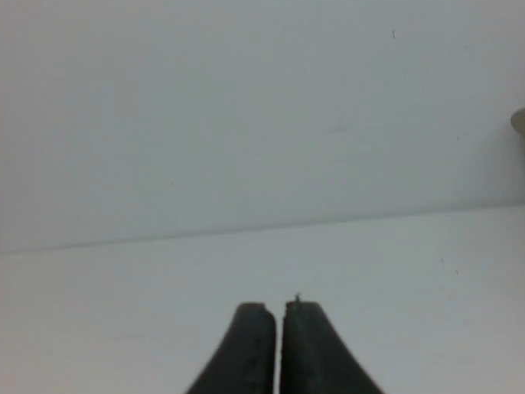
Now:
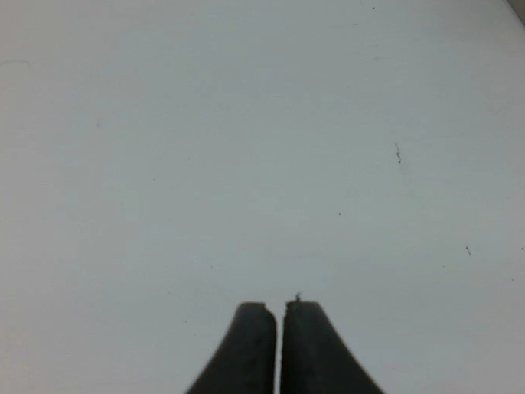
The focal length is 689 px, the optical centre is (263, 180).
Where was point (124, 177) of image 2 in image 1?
out of view
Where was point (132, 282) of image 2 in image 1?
out of view
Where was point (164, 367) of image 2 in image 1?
out of view
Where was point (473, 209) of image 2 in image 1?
out of view
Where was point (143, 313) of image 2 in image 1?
out of view
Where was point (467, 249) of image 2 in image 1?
out of view
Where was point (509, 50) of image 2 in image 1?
out of view
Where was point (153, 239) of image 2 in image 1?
out of view
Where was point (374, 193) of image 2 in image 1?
out of view
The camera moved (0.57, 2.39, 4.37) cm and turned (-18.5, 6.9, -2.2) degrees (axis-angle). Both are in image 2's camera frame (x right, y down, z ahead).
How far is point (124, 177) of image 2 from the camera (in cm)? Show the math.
In image 1: out of view, so can't triangulate
Estimated depth ~ 35.7 cm
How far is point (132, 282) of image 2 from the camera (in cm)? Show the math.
In image 1: out of view, so can't triangulate
Estimated depth ~ 30.5 cm
